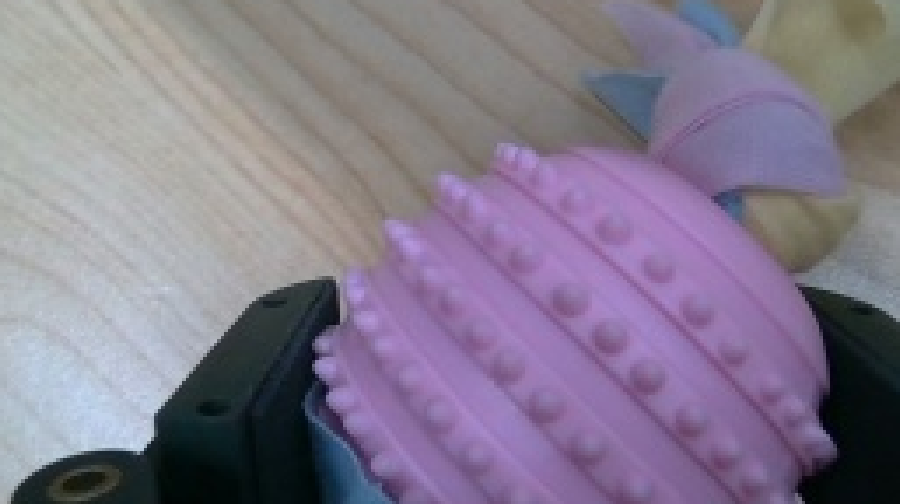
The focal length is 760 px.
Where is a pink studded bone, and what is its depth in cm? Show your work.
Location: (572, 369)
Endpoints: (380, 481), (803, 305)
Span in pixels = √((803 − 380)² + (481 − 305)²) = 458 px
Actual span ≈ 4.6 cm
Distance = focal length × actual span ÷ span in pixels = 760 × 4.6 ÷ 458 = 7.6 cm
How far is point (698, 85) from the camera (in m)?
0.090
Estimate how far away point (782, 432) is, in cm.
7.4
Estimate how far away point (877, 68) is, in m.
0.092
